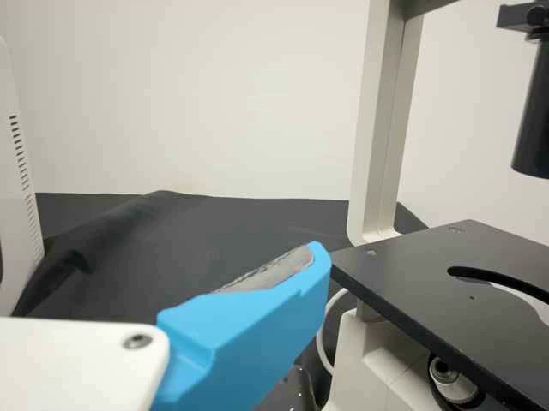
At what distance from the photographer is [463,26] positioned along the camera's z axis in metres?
0.875

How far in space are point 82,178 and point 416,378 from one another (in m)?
1.108

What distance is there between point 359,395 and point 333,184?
78.6 cm

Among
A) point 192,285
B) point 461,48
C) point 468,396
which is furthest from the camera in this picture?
point 461,48

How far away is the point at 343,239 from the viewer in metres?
0.846

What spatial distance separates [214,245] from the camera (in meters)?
0.778

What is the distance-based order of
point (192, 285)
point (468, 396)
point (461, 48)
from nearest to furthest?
point (468, 396)
point (192, 285)
point (461, 48)

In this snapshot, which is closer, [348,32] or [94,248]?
[94,248]

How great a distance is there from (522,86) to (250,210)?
717 millimetres

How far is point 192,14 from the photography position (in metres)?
0.974

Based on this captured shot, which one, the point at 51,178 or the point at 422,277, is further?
the point at 51,178

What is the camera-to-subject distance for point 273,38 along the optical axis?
3.192 feet

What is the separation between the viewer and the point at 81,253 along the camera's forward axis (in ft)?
2.098

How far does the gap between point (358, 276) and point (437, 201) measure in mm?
839

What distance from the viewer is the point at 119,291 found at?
0.593 m

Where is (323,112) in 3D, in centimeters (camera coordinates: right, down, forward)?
(13.2, -25.1, 101.6)

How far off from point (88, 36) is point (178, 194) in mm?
481

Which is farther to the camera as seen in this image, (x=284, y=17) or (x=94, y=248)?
(x=284, y=17)

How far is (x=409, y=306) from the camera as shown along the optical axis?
0.226 metres

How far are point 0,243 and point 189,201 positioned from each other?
589 millimetres

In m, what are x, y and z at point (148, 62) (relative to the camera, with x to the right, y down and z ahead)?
(-0.341, -0.386, 1.018)

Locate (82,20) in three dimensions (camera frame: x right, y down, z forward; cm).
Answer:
(-50.7, -48.8, 99.7)

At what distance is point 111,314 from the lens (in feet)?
1.779
